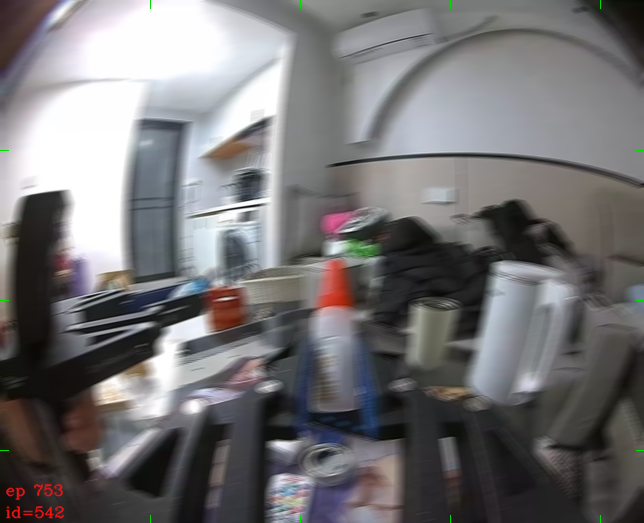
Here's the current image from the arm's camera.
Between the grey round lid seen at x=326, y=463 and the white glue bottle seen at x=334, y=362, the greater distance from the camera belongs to the grey round lid.
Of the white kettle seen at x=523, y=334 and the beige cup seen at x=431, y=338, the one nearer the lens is the white kettle.
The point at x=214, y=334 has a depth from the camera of 0.55 m.
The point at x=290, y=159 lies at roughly 1.54 m from the camera.
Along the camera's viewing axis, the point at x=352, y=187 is 1.76 m out.
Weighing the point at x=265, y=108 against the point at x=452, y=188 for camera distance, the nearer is the point at x=452, y=188.
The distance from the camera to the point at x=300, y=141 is 1.57 m.
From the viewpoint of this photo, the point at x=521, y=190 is 1.02 m away.
